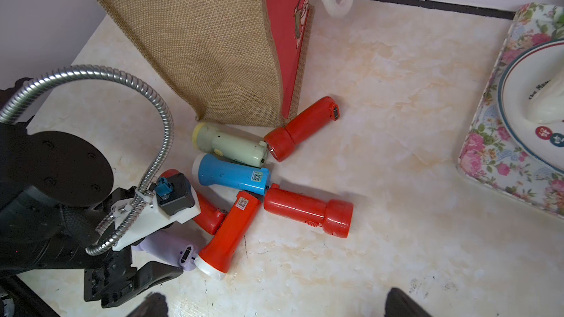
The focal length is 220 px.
Q1. Sideways, where's the floral tray located at (483, 151) compared to the fingertips? (in cm)
A1. Right by 28.6 cm.

Q2. Give the straight-line distance between the tan burlap tote bag located at (213, 55) and the tool tip. (in cm)
A2. 27.0 cm.

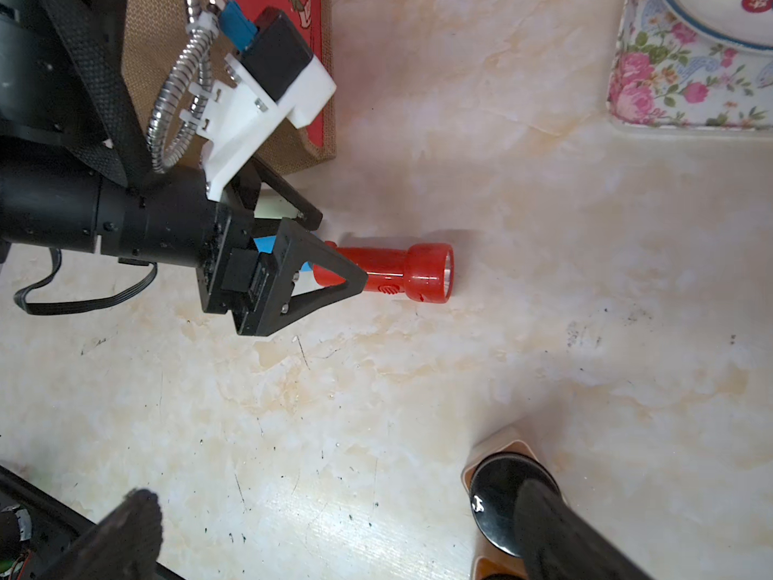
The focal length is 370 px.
Q3. Sideways, where's the red flashlight located at (393, 268) compared to the fingertips? (in cm)
A3. Right by 4.4 cm.

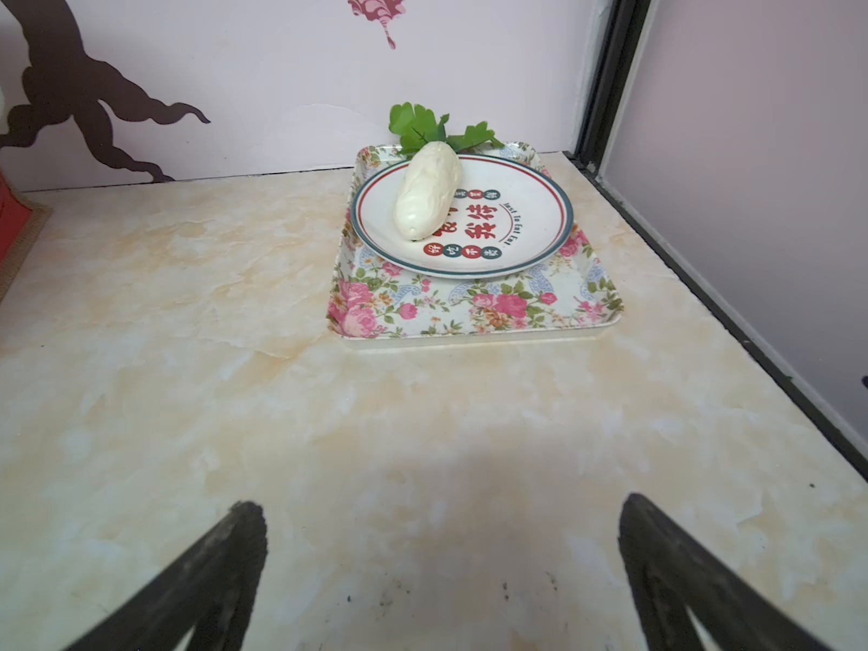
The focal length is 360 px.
Q4. Sideways, where's the floral tray located at (475, 316) compared to the fingertips? (in cm)
A4. Right by 2.4 cm.

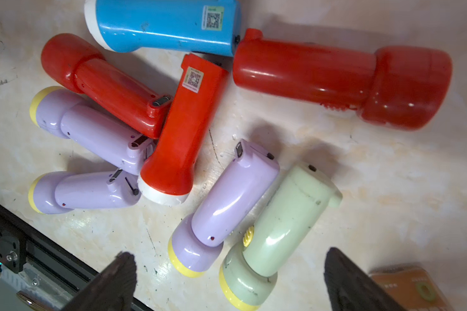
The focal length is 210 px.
Q5. Sideways, where's the red flashlight compared to the fingertips? (in cm)
A5. Right by 6.7 cm.

